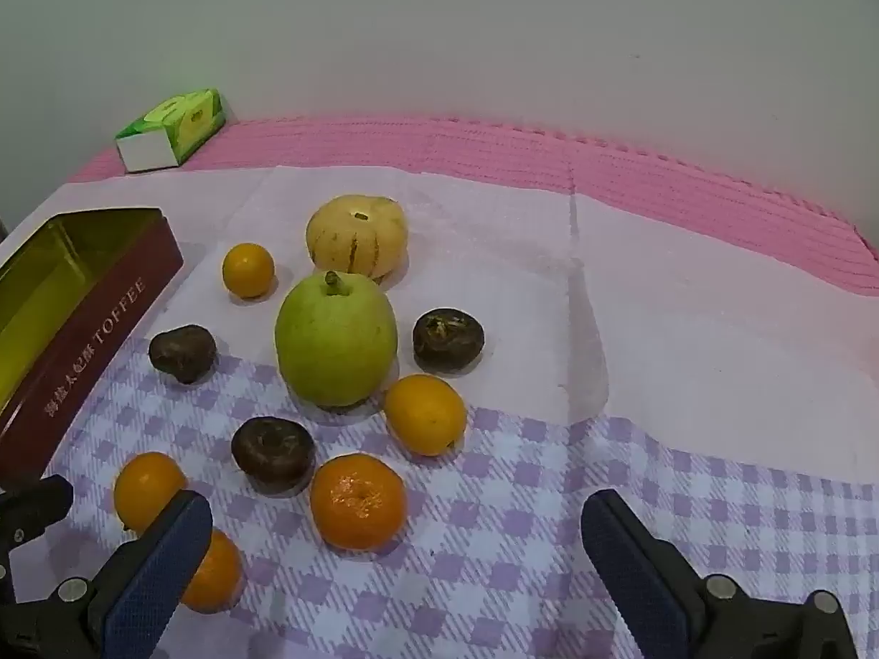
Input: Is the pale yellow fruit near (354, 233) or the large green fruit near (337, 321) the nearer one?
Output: The large green fruit
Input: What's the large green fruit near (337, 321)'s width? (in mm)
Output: 58 mm
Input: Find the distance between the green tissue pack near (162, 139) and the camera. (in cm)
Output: 42.8 cm
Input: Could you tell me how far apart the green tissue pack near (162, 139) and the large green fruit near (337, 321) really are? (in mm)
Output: 430 mm
